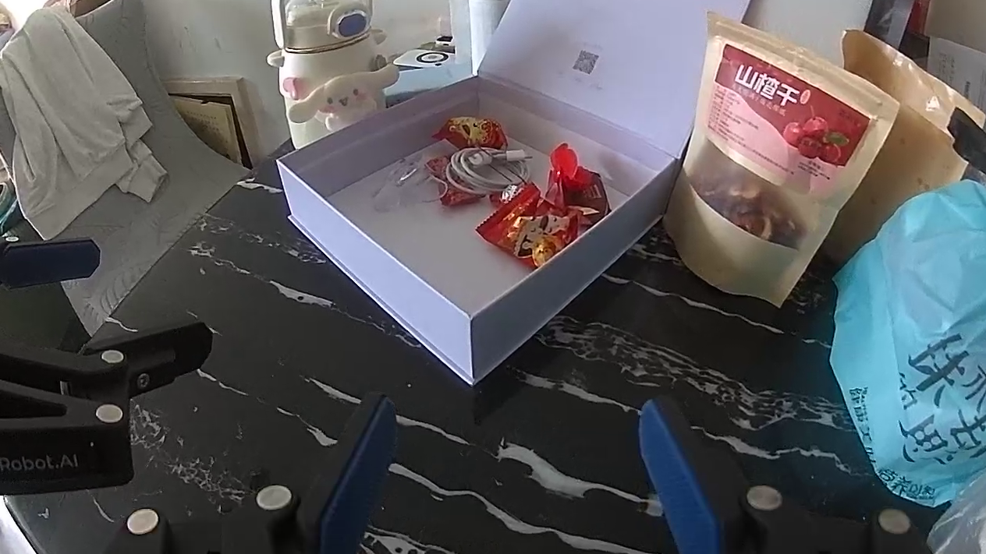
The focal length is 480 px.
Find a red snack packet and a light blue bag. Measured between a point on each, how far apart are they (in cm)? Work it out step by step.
Red snack packet: at (465, 131), depth ≈ 42.0 cm
Light blue bag: at (924, 272), depth ≈ 18.7 cm
Difference in the image plane ≈ 29.3 cm
Depth difference = 42.0 − 18.7 = 23.3 cm
Straight-line distance = √(difference in the image plane² + depth difference²) = √(29.3² + 23.3²) = 37.4 cm
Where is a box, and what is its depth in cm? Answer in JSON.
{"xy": [599, 40], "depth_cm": 37.9}
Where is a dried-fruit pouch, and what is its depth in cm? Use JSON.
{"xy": [790, 131], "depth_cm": 25.5}
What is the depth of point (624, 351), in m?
0.297
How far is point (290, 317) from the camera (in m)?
0.302
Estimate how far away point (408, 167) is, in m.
0.423
